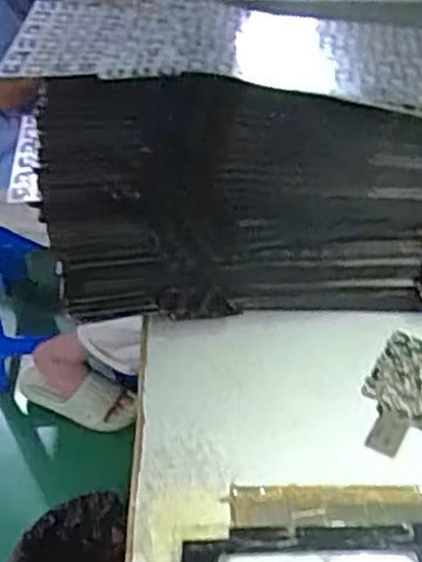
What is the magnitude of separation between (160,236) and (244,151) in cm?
10.0

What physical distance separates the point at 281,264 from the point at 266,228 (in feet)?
0.123

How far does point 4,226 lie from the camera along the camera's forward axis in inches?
53.49

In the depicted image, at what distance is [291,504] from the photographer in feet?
1.878

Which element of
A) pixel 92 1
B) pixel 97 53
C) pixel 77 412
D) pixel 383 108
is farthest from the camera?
pixel 77 412

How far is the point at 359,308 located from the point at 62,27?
0.347 metres

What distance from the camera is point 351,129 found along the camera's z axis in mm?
549

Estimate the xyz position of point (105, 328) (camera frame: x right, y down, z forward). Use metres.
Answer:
(-0.197, 0.090, 1.420)

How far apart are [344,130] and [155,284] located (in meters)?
0.202

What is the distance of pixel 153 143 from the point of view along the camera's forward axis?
0.569 metres

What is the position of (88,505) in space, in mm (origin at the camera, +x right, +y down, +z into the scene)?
(-194, 355, 1179)

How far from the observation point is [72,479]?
5.194 ft

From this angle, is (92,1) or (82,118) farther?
(92,1)

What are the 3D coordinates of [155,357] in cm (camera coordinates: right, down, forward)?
(-4.9, 6.8, 66.7)

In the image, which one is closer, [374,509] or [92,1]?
[374,509]

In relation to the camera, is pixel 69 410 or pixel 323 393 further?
pixel 69 410

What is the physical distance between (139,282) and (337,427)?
0.206 meters

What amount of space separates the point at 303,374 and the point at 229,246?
0.132m

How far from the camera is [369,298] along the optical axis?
0.688 m

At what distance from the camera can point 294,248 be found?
62.5cm

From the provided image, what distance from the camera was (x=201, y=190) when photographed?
587mm

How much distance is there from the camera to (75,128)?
0.579 meters

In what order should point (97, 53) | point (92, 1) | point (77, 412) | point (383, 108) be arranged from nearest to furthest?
point (383, 108) → point (97, 53) → point (92, 1) → point (77, 412)
